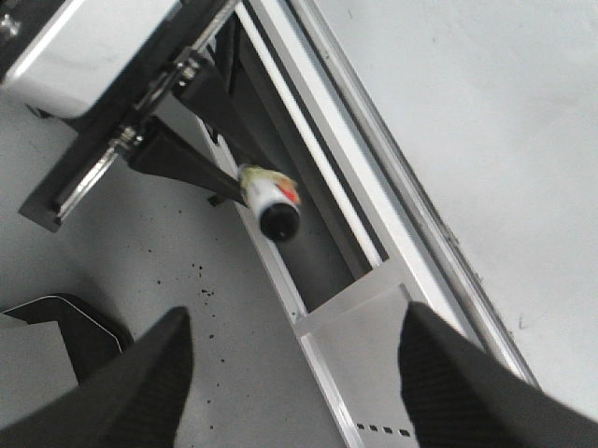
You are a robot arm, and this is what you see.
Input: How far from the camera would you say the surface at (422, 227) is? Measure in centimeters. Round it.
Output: 28 cm
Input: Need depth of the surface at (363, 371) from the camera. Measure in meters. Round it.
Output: 0.49 m
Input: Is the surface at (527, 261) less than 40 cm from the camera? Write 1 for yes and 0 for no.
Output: 1
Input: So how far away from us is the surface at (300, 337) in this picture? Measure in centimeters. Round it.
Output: 63 cm
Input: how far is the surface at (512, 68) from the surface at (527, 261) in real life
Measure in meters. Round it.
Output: 0.09 m
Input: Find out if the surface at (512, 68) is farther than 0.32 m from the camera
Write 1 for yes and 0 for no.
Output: 0
